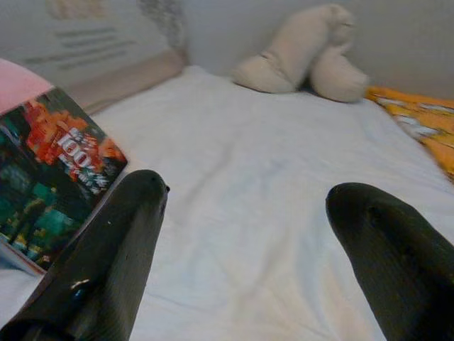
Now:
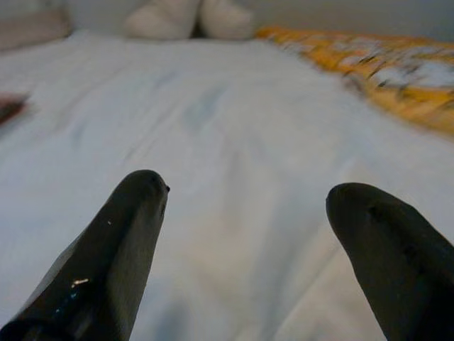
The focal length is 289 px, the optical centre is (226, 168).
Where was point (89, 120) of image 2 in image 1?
[206, 237]
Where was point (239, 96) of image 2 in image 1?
hidden
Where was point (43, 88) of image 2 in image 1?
[166, 169]
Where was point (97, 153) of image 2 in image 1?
[215, 302]
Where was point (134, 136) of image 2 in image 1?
[248, 279]
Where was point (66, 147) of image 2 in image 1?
[187, 283]
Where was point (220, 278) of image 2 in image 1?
out of view
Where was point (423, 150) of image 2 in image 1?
out of view
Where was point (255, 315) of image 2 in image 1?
out of view
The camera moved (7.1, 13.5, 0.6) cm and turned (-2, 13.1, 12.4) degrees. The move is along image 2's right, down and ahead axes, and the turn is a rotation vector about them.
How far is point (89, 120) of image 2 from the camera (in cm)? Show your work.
Match in image 1: (206, 237)
Lens distortion: small
Without the rotation = (206, 237) rotated by (2, -13.1, -12.4) degrees = (153, 239)
Shift in y = 239 - 120 = 119 px
Pixels from centre = 239 - 168 = 71 px
Depth = (focal length * move down - pixels from centre * move ahead) / shift = (289 * 13.5 - 71 * 0.6) / 119 = (3901.5 - 42.6) / 119 = 3858.9 / 119 = 32.4 cm
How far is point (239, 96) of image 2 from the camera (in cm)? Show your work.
Match in image 1: hidden, so can't triangulate
Estimated depth ~ 43.5 cm
